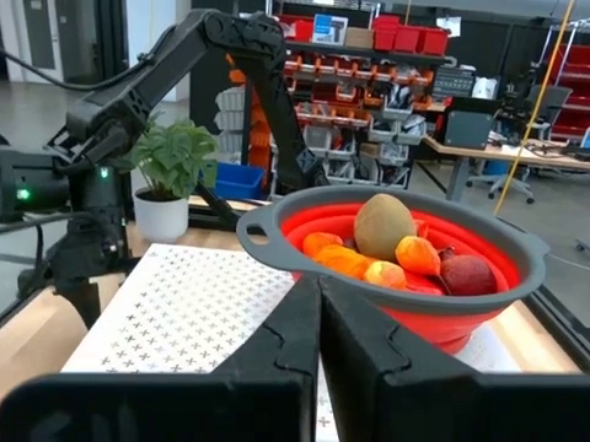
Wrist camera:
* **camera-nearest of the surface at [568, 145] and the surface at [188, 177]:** surface at [188, 177]
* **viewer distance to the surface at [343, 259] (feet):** 0.9
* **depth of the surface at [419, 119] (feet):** 7.5
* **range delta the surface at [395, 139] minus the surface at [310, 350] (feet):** 7.3
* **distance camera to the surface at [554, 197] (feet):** 14.2
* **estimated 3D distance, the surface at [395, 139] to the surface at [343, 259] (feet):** 7.0
